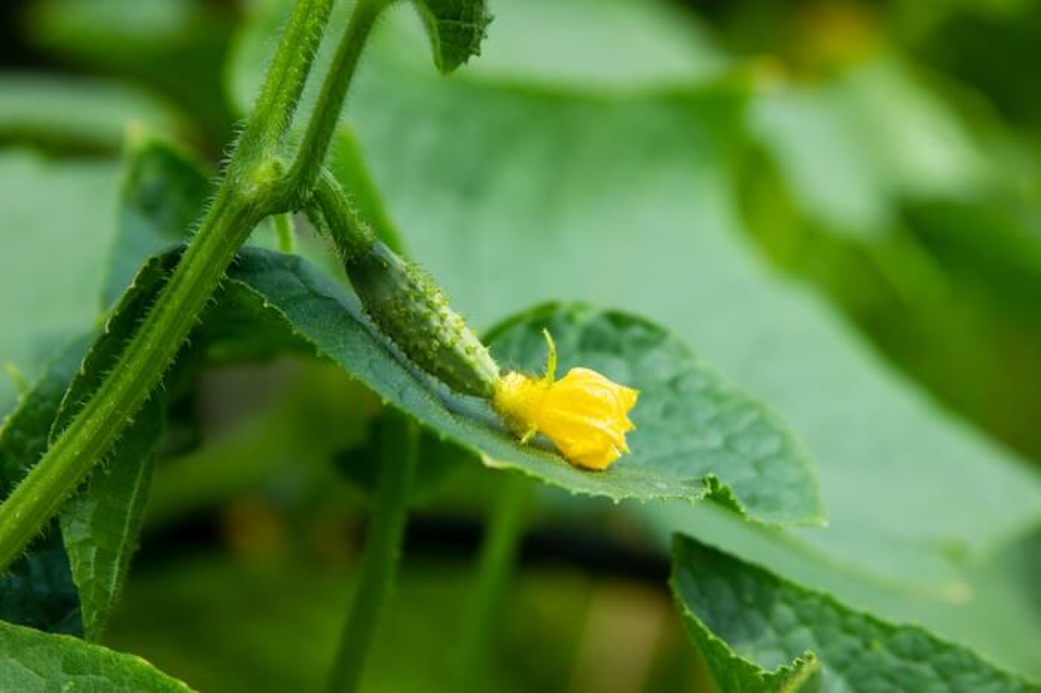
* **the yellow flower petal width across (cm):** 1.3
* **the small green cucumber distance from lens (cm):** 31.2
* **the yellow flower petal distance from viewpoint (cm):** 31.9
* **the small green cucumber physical width (cm):** 1.0
